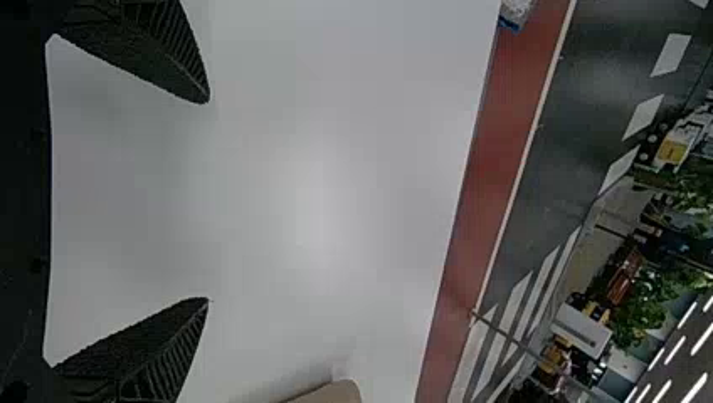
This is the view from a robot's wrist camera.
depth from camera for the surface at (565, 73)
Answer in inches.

Looks like 110 inches.

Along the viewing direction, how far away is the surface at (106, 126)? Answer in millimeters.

About 181 millimeters from the camera.

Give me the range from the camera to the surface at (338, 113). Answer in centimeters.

Approximately 28 centimeters.

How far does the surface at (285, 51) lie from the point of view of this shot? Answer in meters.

Estimated at 0.23 meters.

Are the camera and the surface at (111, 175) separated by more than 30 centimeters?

no

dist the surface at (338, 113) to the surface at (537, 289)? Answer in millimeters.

Just about 5844 millimeters.

